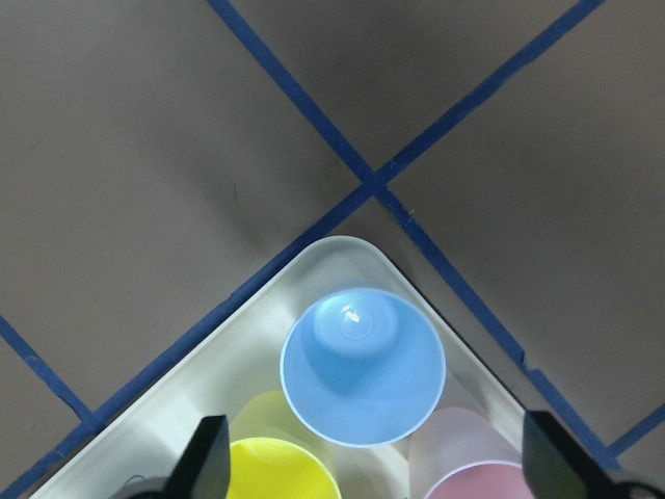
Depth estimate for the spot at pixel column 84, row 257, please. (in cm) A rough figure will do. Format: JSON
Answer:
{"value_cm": 30}
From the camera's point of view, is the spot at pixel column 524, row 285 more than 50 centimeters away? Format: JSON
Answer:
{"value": false}
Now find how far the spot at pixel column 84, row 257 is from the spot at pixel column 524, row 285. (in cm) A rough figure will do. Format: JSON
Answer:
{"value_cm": 28}
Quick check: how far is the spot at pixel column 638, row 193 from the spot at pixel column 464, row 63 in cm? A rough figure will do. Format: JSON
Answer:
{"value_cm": 14}
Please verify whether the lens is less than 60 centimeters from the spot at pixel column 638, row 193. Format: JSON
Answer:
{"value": true}
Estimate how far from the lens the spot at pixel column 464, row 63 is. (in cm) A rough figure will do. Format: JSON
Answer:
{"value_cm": 29}
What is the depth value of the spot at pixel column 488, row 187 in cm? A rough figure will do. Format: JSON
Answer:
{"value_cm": 30}
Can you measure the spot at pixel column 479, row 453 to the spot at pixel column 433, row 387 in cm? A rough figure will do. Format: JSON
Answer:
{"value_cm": 4}
